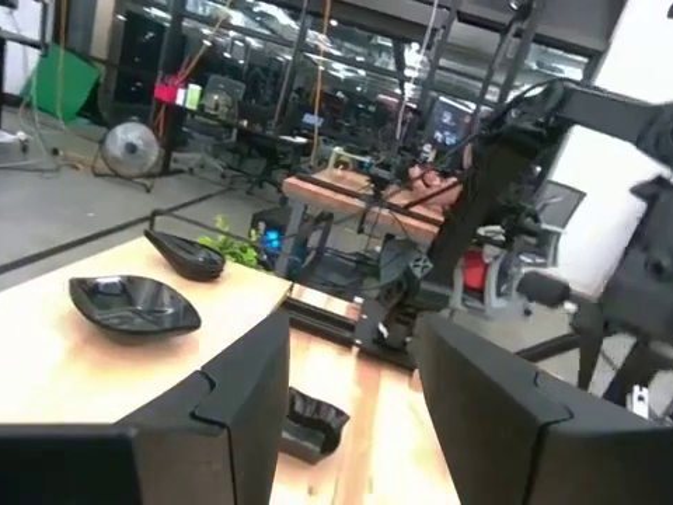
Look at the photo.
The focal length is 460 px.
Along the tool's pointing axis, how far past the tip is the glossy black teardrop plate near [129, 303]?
Roughly 23.4 centimetres.

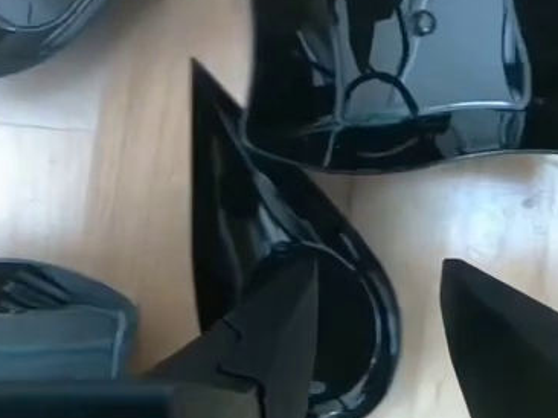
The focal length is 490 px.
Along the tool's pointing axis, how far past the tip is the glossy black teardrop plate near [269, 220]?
Roughly 1.9 centimetres.

